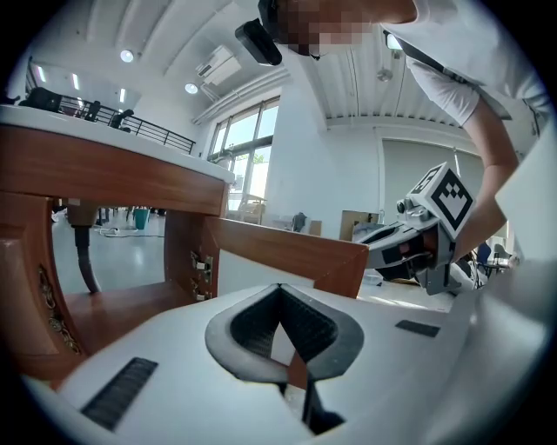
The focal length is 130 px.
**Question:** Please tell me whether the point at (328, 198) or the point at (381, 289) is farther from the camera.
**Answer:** The point at (328, 198)

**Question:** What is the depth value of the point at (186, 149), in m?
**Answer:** 5.65 meters

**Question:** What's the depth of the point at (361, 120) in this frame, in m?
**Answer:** 2.16 meters

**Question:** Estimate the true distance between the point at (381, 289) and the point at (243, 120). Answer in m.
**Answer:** 6.84 meters

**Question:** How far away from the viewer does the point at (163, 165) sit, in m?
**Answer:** 0.16 meters

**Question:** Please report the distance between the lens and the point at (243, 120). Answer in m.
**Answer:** 4.72 meters

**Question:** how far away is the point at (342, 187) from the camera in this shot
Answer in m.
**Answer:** 2.49 meters

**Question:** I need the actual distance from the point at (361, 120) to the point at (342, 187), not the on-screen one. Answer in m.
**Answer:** 1.62 meters

